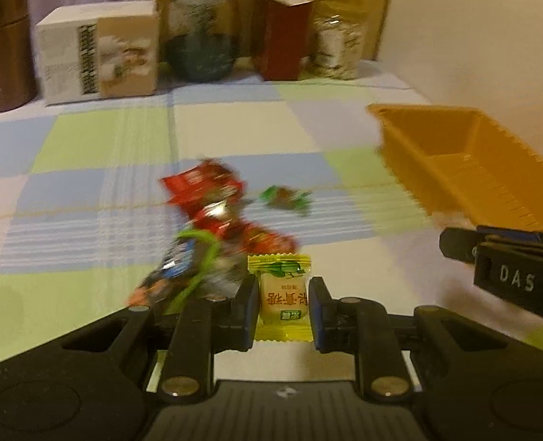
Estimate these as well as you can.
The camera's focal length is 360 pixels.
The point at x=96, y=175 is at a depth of 35.6 centimeters.
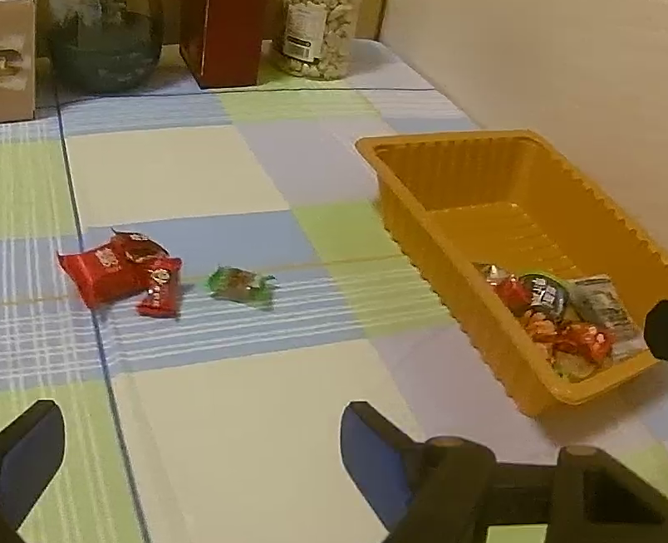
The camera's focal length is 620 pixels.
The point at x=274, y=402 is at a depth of 36.8 centimeters.
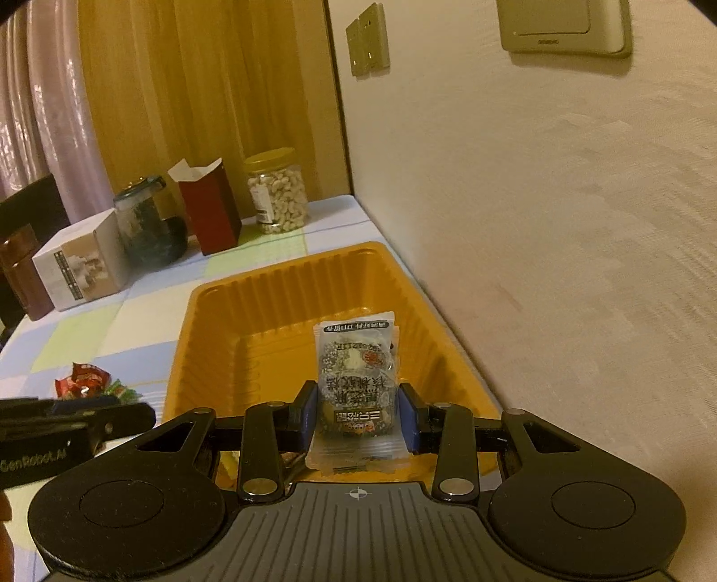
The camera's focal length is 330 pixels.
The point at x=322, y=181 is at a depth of 65.8 centimeters.
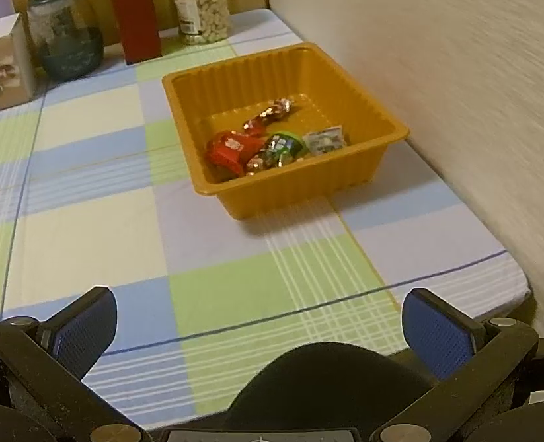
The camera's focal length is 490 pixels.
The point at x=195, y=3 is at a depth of 79.7 centimeters.
